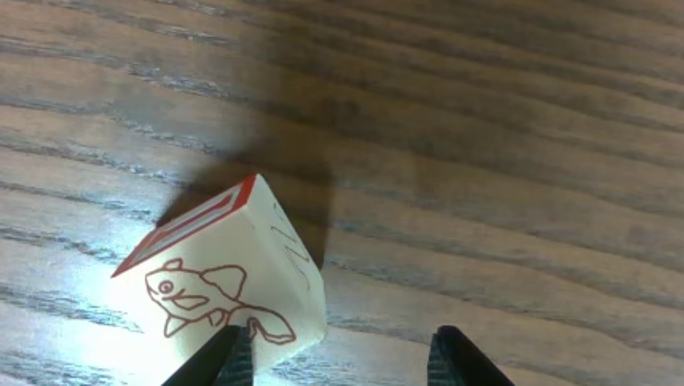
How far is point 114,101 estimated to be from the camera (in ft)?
0.376

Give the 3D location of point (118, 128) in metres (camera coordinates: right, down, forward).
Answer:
(-0.051, -0.015, 0.116)

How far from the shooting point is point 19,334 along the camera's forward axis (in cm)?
12.5

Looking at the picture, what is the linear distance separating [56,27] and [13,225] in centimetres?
4.7

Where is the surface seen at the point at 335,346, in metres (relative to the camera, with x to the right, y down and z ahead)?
(-0.002, 0.039, 0.132)

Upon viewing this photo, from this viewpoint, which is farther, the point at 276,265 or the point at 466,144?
the point at 466,144

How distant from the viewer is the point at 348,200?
0.407 feet

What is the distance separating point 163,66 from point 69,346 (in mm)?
72

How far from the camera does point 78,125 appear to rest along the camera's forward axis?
11.5 centimetres

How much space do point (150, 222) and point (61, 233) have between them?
21 millimetres

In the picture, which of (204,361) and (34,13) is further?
(34,13)

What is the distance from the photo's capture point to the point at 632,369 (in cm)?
14.1

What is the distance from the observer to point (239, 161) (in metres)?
0.120

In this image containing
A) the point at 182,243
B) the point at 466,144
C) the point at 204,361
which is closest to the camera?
the point at 204,361

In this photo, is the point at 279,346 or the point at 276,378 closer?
the point at 279,346

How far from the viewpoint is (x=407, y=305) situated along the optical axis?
13.1 centimetres

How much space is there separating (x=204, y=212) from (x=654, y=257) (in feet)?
0.368

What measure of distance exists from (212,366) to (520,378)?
0.094 m

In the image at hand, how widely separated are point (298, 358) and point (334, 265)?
0.085ft

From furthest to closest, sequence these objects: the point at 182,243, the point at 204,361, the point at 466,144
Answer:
the point at 466,144 → the point at 182,243 → the point at 204,361

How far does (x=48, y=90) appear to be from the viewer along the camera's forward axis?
113 mm

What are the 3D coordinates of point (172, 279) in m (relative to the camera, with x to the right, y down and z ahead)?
(-0.032, 0.017, 0.100)

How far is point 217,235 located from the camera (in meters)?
0.099
